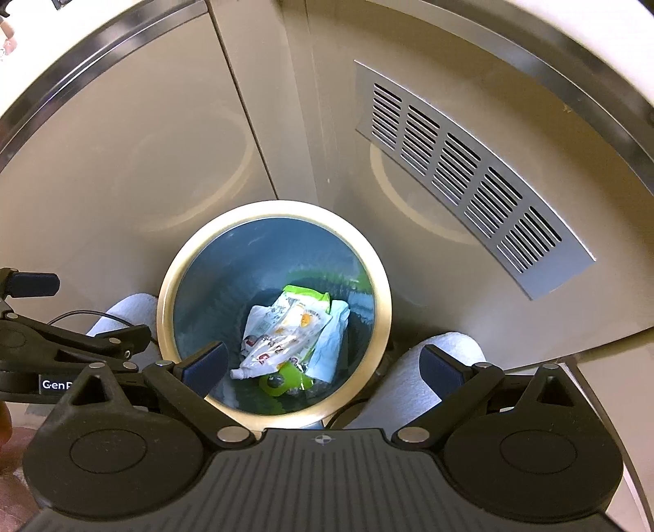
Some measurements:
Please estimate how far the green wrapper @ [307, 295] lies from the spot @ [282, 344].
12.7cm
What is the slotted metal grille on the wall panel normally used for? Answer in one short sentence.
It normally lets air pass through for ventilation.
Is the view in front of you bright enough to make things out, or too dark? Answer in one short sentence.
The view is bright enough to make things out clearly.
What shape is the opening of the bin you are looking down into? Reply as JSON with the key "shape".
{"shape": "round"}
